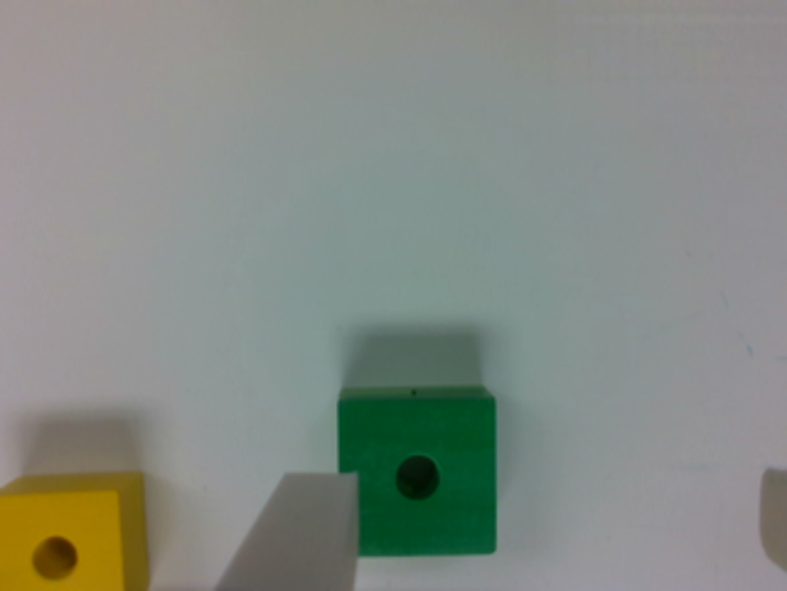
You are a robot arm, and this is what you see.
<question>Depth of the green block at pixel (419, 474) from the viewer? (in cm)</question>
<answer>28.3</answer>
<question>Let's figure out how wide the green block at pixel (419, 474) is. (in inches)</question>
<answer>2.2</answer>
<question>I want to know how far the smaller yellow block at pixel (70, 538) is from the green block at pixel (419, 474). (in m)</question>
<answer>0.127</answer>
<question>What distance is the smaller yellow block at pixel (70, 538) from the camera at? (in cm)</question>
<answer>27.2</answer>
